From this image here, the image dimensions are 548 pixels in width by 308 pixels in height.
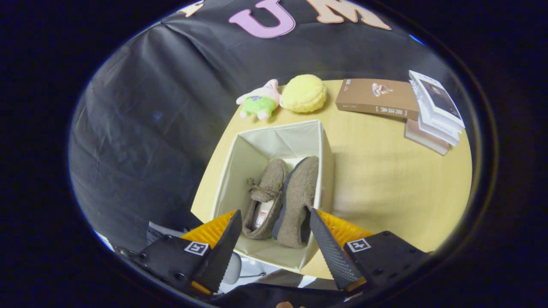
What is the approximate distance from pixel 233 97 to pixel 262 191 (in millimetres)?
989

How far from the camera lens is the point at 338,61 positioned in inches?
19.20

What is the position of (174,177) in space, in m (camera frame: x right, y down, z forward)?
(-0.713, 0.145, 0.773)

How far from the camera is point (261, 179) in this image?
0.357 metres

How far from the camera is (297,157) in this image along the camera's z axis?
390 millimetres

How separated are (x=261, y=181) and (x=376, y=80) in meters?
0.569

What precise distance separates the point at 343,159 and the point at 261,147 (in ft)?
0.734

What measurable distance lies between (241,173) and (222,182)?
0.201 ft

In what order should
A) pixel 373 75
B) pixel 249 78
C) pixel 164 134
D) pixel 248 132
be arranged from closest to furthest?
pixel 248 132 < pixel 373 75 < pixel 164 134 < pixel 249 78

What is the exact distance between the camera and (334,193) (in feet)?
1.046

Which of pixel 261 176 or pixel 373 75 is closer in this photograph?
pixel 261 176

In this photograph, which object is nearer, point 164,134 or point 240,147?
point 240,147

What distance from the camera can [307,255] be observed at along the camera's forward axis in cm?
13.6

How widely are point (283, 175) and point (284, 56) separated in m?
0.734

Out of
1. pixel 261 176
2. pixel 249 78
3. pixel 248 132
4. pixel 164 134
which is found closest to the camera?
pixel 248 132

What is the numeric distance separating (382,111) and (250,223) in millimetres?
507

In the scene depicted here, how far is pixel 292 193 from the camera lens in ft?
0.715

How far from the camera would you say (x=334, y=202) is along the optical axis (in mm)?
308

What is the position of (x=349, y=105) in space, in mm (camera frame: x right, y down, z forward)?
(232, -200, 375)

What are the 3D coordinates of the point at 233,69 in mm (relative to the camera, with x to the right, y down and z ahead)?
(-299, -702, 738)

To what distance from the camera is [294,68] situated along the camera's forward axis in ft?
2.111

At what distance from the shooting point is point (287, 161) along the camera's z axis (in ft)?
1.345

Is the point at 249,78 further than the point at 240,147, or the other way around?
the point at 249,78
